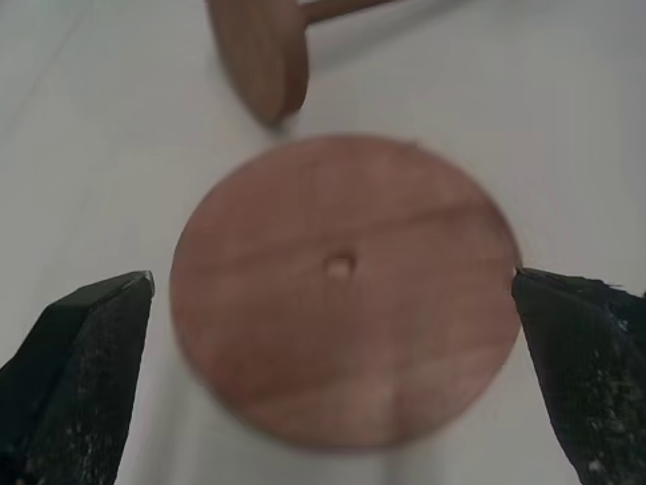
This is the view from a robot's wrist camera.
Looking at this photo, what's the depth of point (265, 356)? Tell me briefly.
Answer: Depth: 7.8 in.
Point (24, 143) to point (365, 187), how far? Tell me briefly.
Answer: Somewhere around 7.8 in.
distance from camera to point (365, 187)? Tell me briefly.
Answer: About 9.2 in from the camera.
Could you figure out which of point (123, 425) and point (289, 128) is farther away? Tell me briefly.
Answer: Point (289, 128) is further away.
Give the depth of point (61, 377) relative to the camera. Tell me briefly.
Answer: Approximately 2.5 in.
If you stretched a string from point (100, 48) straight to point (123, 425), how long would it be? Tell me briefly.
Answer: About 12.1 in apart.
Distance of point (24, 143) from the lens? Tell me briefly.
Answer: I'd estimate 11.3 in.
At what distance from the camera does point (100, 48) appear? Tell me briefly.
Answer: Looks like 12.9 in.
